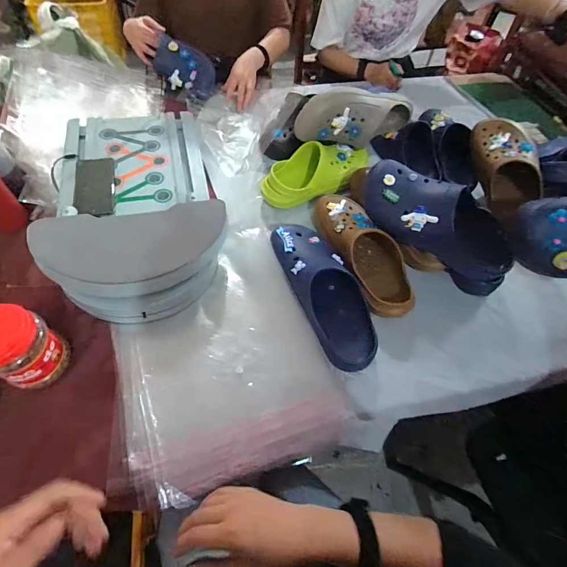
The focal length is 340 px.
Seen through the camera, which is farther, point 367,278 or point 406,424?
point 406,424

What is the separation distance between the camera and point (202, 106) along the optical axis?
0.894 m

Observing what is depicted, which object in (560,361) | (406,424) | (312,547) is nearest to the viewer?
(312,547)

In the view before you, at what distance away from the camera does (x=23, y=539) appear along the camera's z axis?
10.83 inches

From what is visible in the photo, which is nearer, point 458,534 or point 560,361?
point 560,361

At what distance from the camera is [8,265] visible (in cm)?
64.9

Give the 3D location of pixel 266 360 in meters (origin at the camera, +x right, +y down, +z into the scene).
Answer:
(-0.031, 0.130, 0.576)

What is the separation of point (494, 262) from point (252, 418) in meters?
0.512

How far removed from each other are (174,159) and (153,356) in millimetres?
429

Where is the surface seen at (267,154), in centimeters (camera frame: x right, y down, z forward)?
(-4.3, -32.1, 81.7)

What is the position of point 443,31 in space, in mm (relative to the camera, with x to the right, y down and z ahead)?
(633, -1009, 1332)

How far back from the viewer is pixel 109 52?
122.9 cm

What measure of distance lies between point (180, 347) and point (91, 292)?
16.8cm

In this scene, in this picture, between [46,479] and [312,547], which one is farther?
[46,479]

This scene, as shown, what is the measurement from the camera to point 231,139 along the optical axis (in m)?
0.841

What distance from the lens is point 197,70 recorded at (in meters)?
0.853

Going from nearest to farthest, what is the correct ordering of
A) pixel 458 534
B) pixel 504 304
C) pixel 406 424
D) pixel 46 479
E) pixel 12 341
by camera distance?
pixel 12 341, pixel 46 479, pixel 504 304, pixel 458 534, pixel 406 424

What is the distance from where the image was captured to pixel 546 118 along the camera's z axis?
983mm

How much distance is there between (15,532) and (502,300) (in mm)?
783

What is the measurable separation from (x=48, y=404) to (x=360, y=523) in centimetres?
47.6

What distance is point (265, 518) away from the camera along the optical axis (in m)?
0.342

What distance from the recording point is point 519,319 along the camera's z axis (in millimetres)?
645

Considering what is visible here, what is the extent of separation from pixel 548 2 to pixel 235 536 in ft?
4.366
